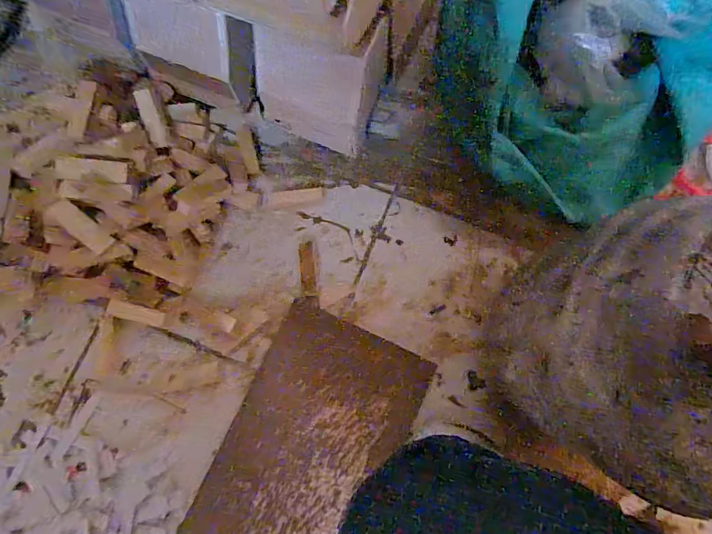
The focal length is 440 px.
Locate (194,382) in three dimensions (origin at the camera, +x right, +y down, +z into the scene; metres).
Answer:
(-0.207, 0.148, 0.598)

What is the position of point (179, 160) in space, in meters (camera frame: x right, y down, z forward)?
(-0.231, -0.142, 0.594)

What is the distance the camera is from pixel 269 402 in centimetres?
58.4

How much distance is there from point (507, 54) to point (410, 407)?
46.1 centimetres

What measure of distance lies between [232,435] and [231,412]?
2.9 cm

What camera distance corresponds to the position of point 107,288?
569 mm

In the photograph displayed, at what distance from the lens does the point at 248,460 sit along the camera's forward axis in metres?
0.575

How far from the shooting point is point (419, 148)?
59.6cm

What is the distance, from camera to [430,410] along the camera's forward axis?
21.94 inches

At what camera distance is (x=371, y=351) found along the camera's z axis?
1.913 ft

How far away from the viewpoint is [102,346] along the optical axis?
0.592 m

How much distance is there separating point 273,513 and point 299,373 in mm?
166

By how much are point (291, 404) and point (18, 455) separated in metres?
0.327

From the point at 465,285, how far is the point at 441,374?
0.122 metres

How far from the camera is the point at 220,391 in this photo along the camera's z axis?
59.3 centimetres

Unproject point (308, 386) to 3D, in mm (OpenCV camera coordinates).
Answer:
(-58, 152, 578)

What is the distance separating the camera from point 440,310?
1.940 feet

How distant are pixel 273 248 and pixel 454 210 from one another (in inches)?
10.09
